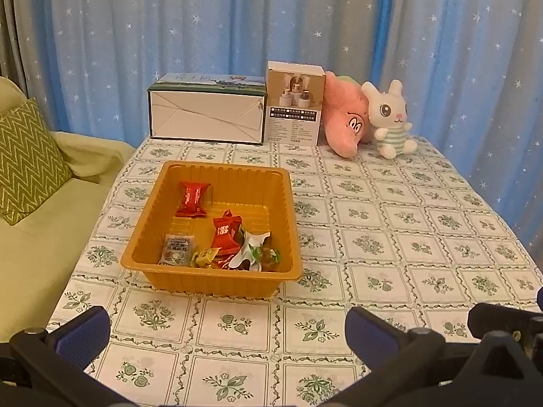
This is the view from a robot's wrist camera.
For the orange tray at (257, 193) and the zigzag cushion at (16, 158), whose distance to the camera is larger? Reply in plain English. Ranking the orange tray at (257, 193) and the zigzag cushion at (16, 158) by depth, the farther comes out as the zigzag cushion.
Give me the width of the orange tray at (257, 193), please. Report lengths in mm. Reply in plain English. The physical width of the orange tray at (257, 193) comes out to 211mm.
